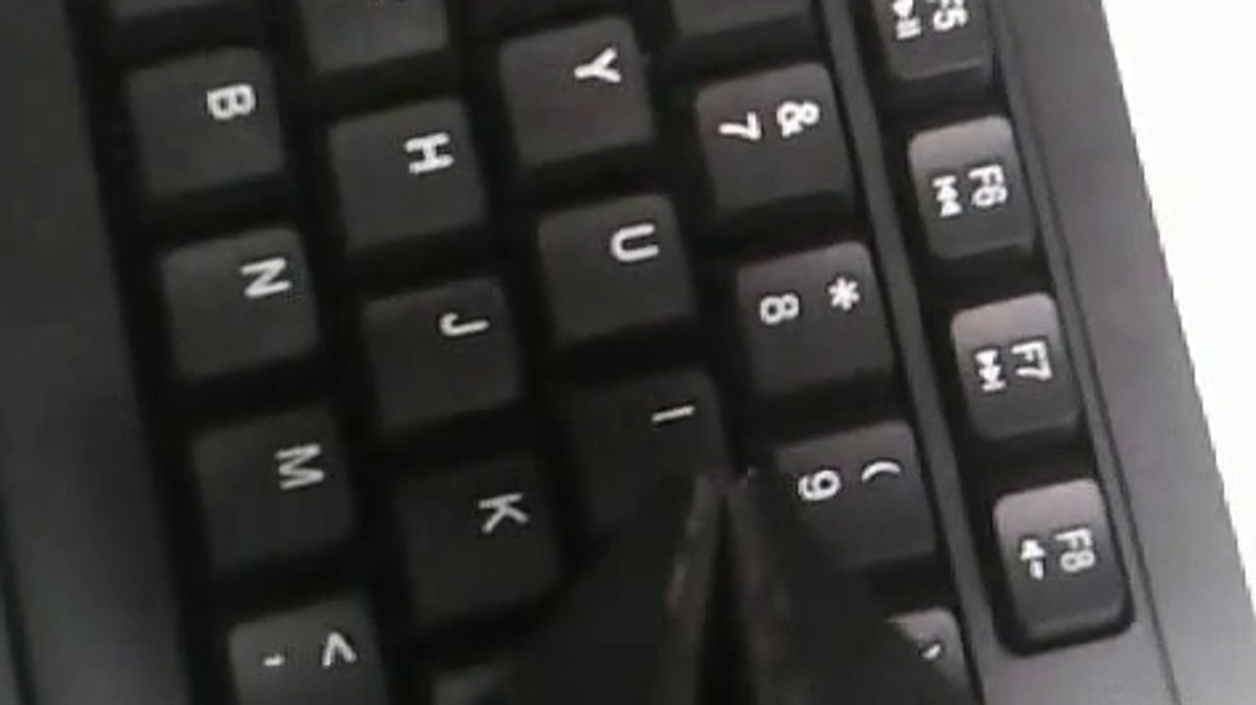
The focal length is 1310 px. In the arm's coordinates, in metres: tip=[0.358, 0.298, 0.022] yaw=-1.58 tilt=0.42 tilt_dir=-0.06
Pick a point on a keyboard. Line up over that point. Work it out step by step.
Keyboard: pixel (496, 110)
Going straight down, the gripper lands at: (713, 612)
Error right in the picture ≈ -0.024 m
Error up in the picture ≈ 0.051 m
Picture right, in the arm's axes = (cos(yaw), sin(yaw)) = (cos(-1.58), sin(-1.58)) = (-0.009, -1.000)
Picture up, in the arm's axes = (-sin(yaw), cos(yaw)) = (1.000, -0.009)
Move = error right * picture right + error up * picture up = -0.024 * (-0.009, -1.000) + 0.051 * (1.000, -0.009) = (0.051, 0.024) m
Target = tip + move = (0.358, 0.298) + (0.051, 0.024) = (0.409, 0.322) m
Distance to move = sqrt(0.051^2 + 0.024^2) = 0.056 m
Lined up before moving (within 0.02 m)? 0.056 >= 0.02, so no
